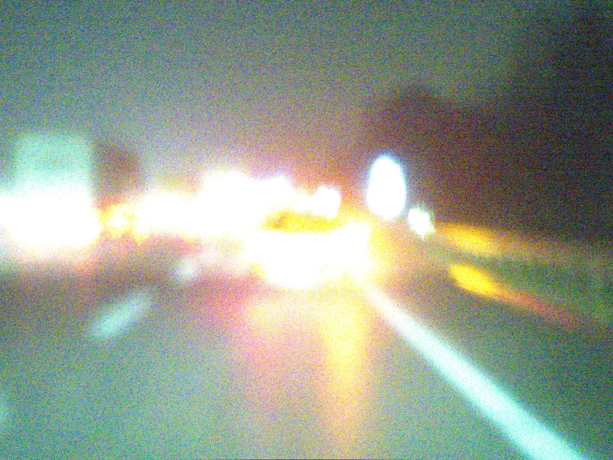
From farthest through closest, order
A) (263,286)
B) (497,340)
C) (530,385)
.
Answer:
(263,286)
(497,340)
(530,385)

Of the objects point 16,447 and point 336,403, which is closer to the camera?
point 16,447

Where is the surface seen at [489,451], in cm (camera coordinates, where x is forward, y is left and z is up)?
(840, -117, -140)

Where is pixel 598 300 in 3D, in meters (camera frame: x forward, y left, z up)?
(19.71, -4.37, -1.04)

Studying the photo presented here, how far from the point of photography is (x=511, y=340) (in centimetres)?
1524

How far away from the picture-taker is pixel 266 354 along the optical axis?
12832 mm

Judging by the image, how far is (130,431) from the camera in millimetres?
8890

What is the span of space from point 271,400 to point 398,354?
3328 millimetres

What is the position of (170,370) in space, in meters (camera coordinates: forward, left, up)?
(12.11, 1.25, -1.29)

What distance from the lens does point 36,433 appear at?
29.4 ft

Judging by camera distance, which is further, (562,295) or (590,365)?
(562,295)

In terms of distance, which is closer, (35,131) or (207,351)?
(207,351)

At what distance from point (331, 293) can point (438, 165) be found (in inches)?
2359

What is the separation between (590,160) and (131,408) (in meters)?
9.69

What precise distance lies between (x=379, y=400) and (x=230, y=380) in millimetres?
1672

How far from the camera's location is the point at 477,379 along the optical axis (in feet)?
38.3

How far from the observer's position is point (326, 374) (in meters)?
11.8

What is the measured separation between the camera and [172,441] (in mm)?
8450

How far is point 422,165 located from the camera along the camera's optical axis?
7964 centimetres

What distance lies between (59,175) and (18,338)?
29.7 m

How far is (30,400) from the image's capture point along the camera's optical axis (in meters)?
10.3

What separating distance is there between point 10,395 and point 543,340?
6880 mm

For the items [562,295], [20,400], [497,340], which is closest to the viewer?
[20,400]
